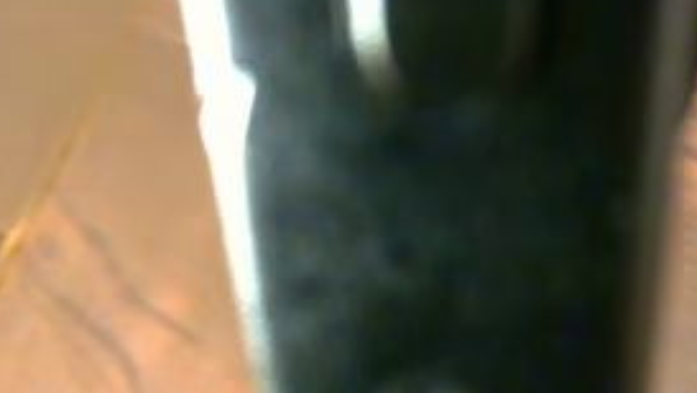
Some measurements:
the surface at (67, 108) depth (from camera): 0.90 metres
farther from lens, the surface at (34, 16) or the surface at (157, 289): the surface at (34, 16)
the surface at (228, 325) depth: 0.52 metres
the surface at (85, 154) camera range: 0.84 metres
